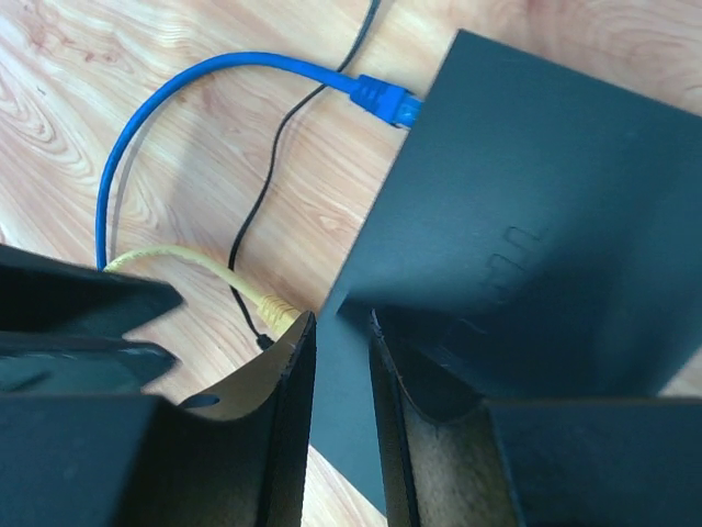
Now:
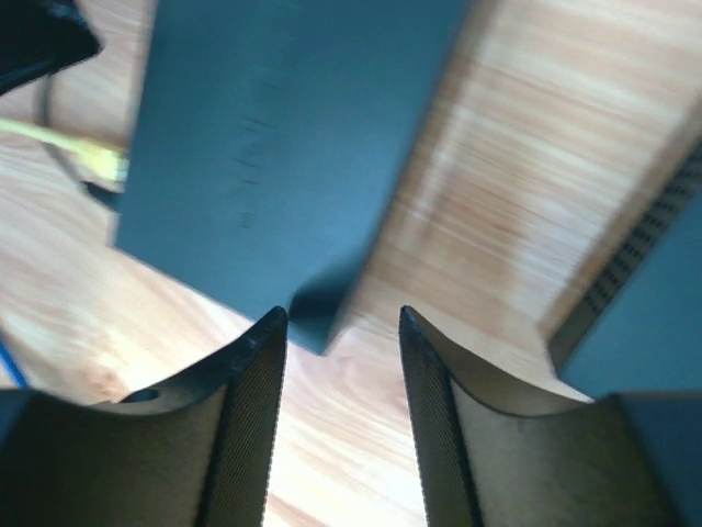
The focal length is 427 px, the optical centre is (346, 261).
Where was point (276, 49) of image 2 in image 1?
[487, 297]
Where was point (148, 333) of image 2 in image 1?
hidden
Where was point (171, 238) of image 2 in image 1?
[335, 424]
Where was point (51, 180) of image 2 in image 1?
[224, 309]
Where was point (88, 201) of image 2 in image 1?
[253, 337]
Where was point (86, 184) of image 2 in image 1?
[259, 336]
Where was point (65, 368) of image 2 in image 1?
hidden
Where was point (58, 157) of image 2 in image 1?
[236, 292]
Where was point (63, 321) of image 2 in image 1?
hidden
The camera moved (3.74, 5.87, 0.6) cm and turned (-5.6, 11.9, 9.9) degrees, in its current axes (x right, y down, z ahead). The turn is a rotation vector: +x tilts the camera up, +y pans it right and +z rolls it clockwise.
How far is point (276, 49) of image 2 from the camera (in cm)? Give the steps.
In image 1: (487, 297)
Lens distortion: small
With the camera's turn undone = (487, 297) rotated by (5.6, -11.9, -9.9) degrees = (394, 238)
Shift in y = 238 - 49 = 189 px
Pixels from centre = 238 - 261 = -23 px
Depth = (focal length * move down - pixels from centre * move ahead) / shift = (427 * 5.87 - (-23) * 0.6) / 189 = (2506.49 - (-13.8)) / 189 = 2520.29 / 189 = 13.3 cm
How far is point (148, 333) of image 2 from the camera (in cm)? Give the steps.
In image 1: hidden, so can't triangulate
Depth ~ 21.0 cm
